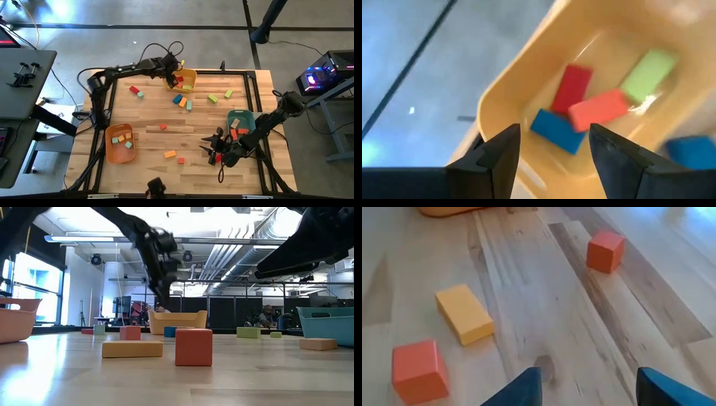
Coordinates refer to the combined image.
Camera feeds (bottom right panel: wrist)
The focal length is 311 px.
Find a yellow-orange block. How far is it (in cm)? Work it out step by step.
Position in the image: (464, 314)
Edges: (449, 323), (481, 303)
Apparent size = sqrt((481 - 449)^2 + (323 - 303)^2) = 38 px
True size ≈ 3.2 cm
Depth = focal length * true size / apparent size = 311 * 3.2 / 38 = 26.2 cm
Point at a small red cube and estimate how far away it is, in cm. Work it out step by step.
Position in the image: (606, 252)
Edges: (599, 270), (610, 231)
Apparent size = sqrt((610 - 599)^2 + (270 - 231)^2) = 41 px
True size ≈ 4.4 cm
Depth = focal length * true size / apparent size = 311 * 4.4 / 41 = 33.4 cm
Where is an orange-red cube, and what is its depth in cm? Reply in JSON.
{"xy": [421, 371], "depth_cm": 20.1}
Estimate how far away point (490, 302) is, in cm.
29.5
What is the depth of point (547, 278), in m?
0.322
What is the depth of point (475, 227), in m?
0.390
